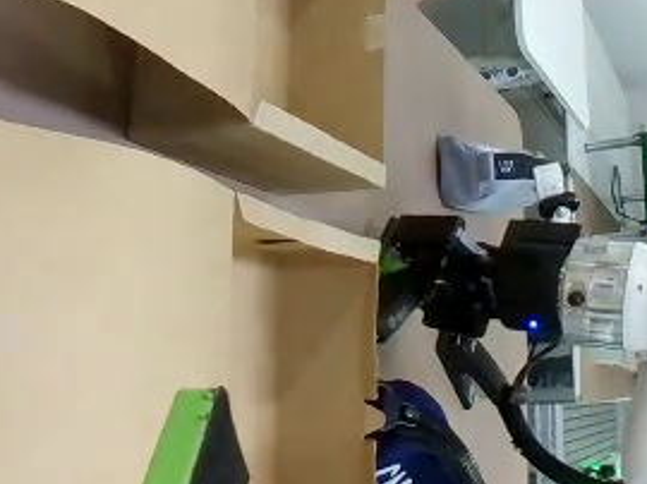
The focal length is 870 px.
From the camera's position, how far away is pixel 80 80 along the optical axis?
465 mm

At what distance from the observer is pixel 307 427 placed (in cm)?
61.9

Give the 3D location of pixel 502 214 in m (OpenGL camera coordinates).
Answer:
(0.238, 0.036, -1.147)

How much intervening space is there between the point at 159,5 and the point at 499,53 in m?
1.239

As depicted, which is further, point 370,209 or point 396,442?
point 370,209

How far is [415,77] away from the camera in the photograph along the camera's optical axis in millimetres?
914

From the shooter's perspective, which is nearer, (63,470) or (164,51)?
(63,470)

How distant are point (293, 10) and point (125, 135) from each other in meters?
0.232

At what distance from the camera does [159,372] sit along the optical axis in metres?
0.381

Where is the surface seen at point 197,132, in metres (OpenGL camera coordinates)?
(-0.071, 0.060, -0.484)

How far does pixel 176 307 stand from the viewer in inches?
15.57

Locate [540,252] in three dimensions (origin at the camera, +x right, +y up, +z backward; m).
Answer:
(0.171, -0.010, -0.672)

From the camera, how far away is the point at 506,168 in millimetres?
991

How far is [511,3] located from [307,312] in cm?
97.4

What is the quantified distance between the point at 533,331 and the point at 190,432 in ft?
1.918

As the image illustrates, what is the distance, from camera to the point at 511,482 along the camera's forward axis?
1.124 m

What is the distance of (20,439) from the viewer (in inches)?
12.07

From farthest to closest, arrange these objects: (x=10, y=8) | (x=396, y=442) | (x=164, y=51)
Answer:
(x=396, y=442) → (x=10, y=8) → (x=164, y=51)

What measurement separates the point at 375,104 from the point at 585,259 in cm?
20.4

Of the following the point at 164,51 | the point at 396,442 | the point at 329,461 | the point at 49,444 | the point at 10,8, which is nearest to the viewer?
the point at 49,444

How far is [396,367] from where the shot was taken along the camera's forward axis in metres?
0.821

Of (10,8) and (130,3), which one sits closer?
(130,3)

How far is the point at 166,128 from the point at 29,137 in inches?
6.70
